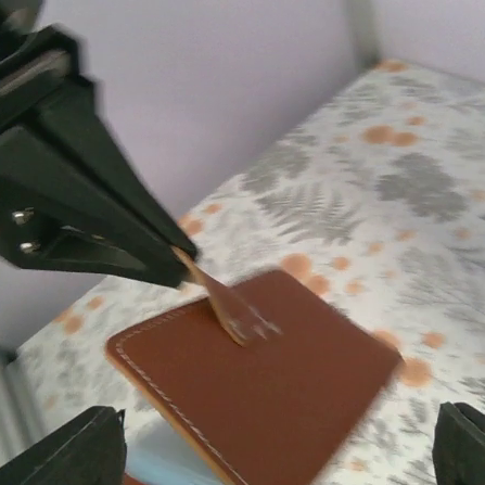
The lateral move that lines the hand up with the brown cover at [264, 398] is 7 mm left.
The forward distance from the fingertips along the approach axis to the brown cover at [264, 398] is 50 mm.
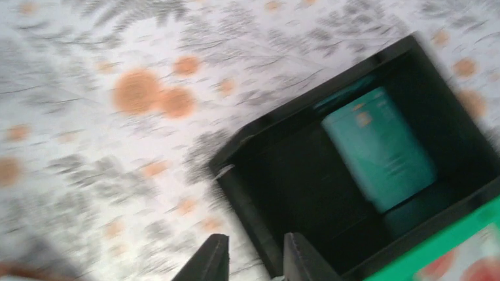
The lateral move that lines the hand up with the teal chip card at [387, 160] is 109 mm right.
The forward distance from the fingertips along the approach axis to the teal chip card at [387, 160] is 146 mm.
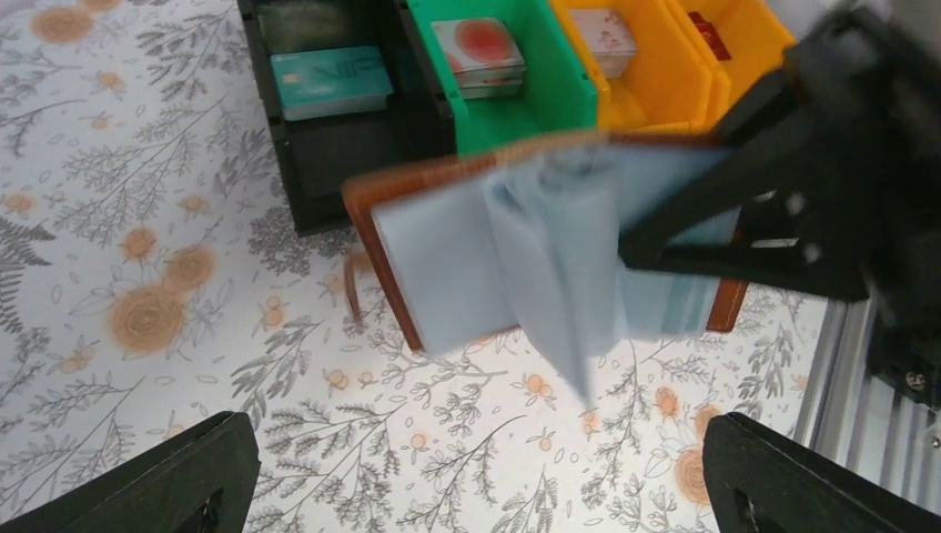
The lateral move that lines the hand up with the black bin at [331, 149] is 122 mm left.
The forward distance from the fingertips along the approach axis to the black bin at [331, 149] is 322 mm.
